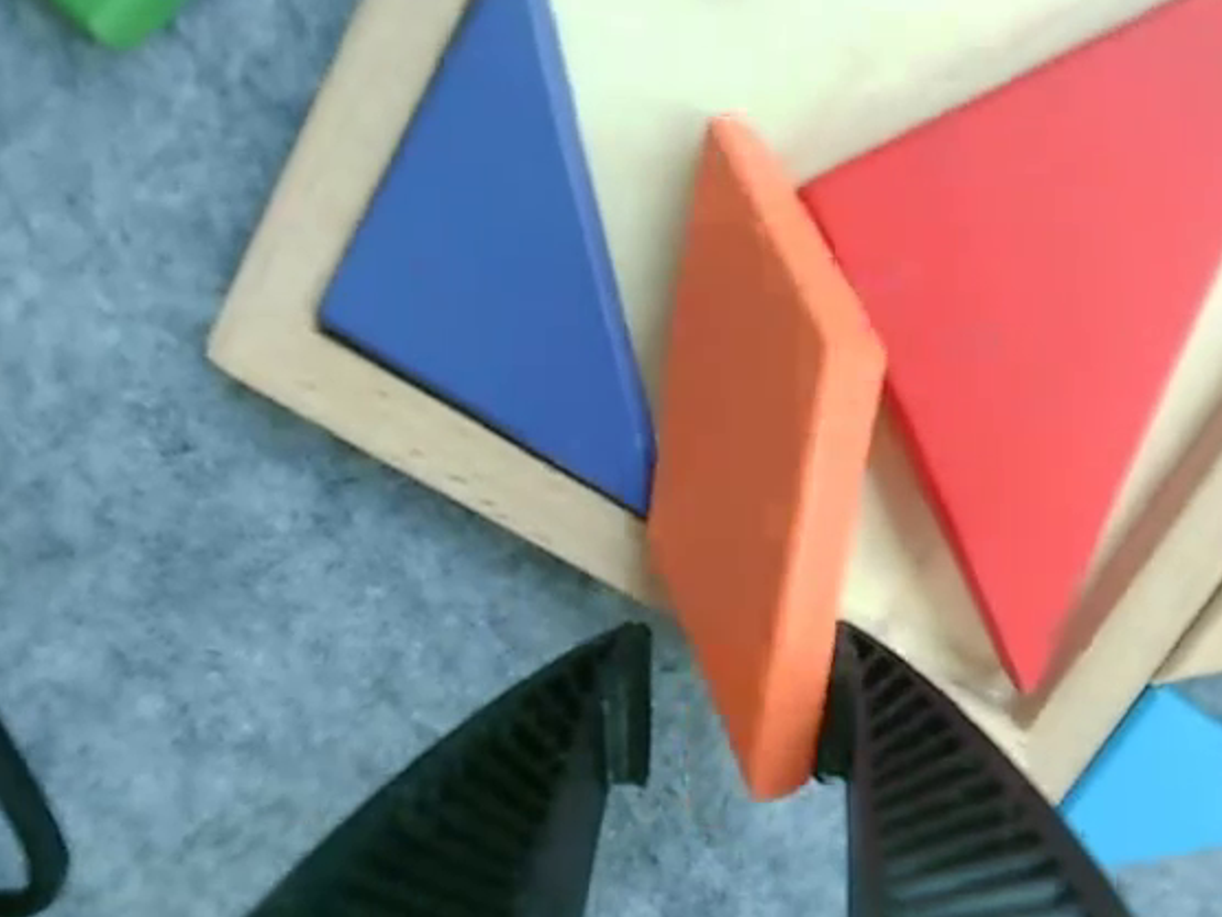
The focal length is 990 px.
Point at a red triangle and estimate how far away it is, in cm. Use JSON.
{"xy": [1069, 315], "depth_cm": 11.3}
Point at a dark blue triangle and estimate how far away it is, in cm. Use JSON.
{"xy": [486, 260], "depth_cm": 11.1}
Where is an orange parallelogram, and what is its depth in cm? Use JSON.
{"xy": [761, 493], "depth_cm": 9.9}
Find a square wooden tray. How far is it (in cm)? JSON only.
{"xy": [434, 471], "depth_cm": 11.8}
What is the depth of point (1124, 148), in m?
0.110
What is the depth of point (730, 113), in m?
0.115
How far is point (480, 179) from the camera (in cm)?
10.9
